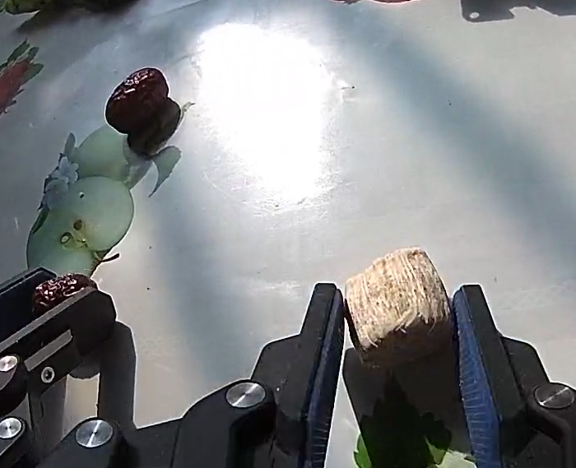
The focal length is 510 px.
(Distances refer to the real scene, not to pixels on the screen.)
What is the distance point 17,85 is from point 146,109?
15.6 cm

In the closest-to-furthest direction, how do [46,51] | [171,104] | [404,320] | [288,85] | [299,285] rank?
1. [404,320]
2. [299,285]
3. [288,85]
4. [171,104]
5. [46,51]

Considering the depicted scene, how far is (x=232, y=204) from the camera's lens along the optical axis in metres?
0.17

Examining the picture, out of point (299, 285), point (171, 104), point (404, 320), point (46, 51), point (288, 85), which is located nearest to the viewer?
point (404, 320)

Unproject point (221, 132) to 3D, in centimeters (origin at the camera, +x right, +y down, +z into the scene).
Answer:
(-2.7, -3.9, 19.4)

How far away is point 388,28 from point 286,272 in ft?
0.37

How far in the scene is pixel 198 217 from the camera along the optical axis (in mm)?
177

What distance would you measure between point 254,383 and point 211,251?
0.09 metres

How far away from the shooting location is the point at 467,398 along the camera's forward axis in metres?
0.09

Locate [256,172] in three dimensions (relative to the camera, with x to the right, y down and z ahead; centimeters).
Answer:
(-1.1, -2.1, 17.7)

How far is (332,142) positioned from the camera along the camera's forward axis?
172 mm

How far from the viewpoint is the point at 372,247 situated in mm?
146

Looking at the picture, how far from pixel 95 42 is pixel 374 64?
18.9cm

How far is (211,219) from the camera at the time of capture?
0.17 meters

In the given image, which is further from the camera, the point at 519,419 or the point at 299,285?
the point at 299,285

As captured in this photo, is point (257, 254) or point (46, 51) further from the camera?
point (46, 51)

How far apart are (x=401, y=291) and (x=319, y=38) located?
0.13 meters

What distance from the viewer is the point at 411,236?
14.3cm

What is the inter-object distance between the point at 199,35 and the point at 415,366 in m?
0.19

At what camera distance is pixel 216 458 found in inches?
2.73

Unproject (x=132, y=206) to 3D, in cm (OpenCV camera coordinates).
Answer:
(-6.1, -0.9, 19.2)

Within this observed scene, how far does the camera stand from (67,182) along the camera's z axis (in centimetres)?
21.6

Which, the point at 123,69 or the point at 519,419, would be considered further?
the point at 123,69
